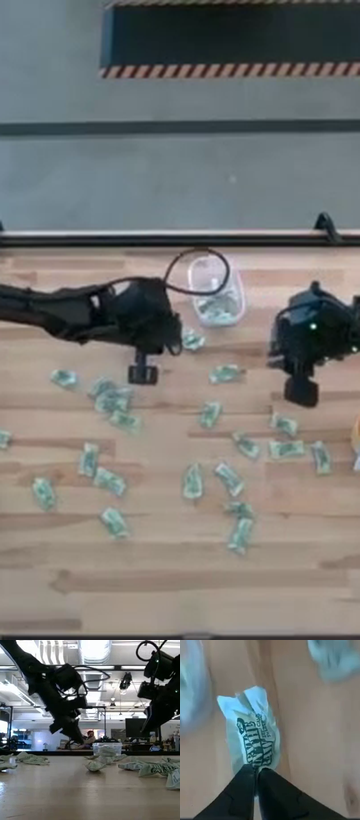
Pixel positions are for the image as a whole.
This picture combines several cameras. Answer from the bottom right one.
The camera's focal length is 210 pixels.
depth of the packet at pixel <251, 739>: 11.8 centimeters
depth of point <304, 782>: 14.9 centimeters
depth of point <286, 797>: 7.2 centimeters
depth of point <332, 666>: 16.3 centimeters
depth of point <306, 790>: 14.8 centimeters
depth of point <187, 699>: 17.0 centimeters
